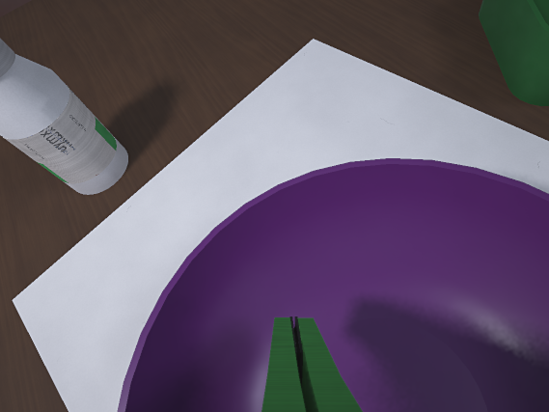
Along the camera's viewing axis, the bowl seen at (x=390, y=299) is 16.8 cm out.
The camera sees the bottle seen at (x=41, y=116) at a depth of 19.0 cm.
The picture puts the point at (x=72, y=338) at a depth of 19.8 cm.
The depth of the point at (x=216, y=10) is 32.9 cm.
Along the camera's viewing axis, the point at (x=244, y=253) is 15.8 cm out.
